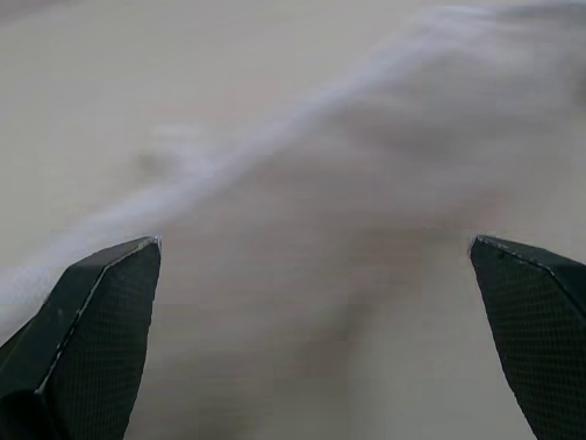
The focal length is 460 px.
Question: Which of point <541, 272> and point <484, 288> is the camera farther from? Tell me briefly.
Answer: point <484, 288>

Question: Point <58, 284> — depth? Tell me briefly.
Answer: Roughly 7.0cm from the viewpoint.

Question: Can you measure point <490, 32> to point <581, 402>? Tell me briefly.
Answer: roughly 28.6cm

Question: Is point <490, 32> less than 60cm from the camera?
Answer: Yes

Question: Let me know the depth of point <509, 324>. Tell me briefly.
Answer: Maybe 8.9cm.

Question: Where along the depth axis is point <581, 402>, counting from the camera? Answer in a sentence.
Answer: It's roughly 6.8cm from the lens.

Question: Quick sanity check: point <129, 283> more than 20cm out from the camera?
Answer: No

